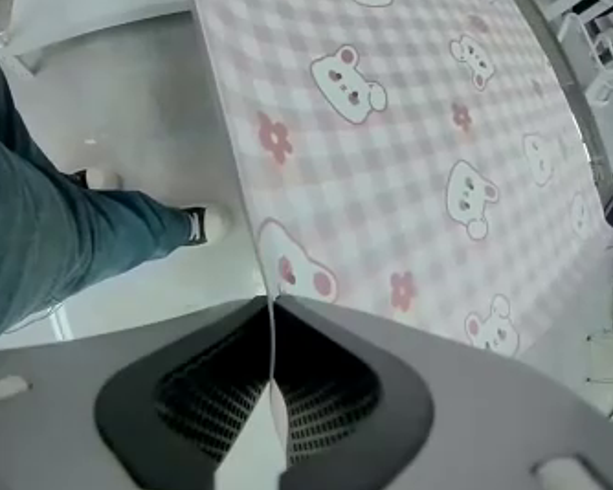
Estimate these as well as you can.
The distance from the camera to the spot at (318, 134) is one hundred ninety-eight millimetres.
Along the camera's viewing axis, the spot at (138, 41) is seven hundred thirteen millimetres out.
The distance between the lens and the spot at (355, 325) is one hundred three millimetres.
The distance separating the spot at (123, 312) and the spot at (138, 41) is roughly nine hundred forty-nine millimetres.
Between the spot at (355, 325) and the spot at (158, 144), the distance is nine hundred nine millimetres.
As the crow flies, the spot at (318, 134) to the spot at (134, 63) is nine hundred sixty-six millimetres.
